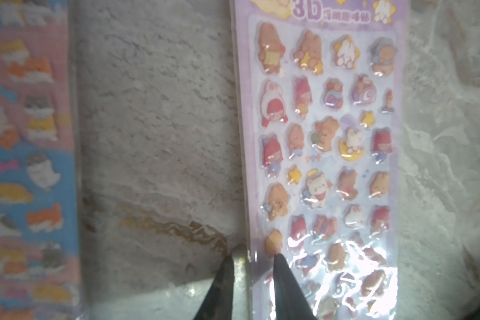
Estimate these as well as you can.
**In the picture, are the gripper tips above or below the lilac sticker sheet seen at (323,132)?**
Below

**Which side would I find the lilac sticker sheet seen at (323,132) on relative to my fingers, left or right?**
Right

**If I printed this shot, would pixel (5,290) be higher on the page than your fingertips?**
No

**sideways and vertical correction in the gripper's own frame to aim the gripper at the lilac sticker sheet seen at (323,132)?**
0.037 m to the right / 0.055 m up

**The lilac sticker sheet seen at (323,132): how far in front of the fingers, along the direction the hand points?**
0.032 m

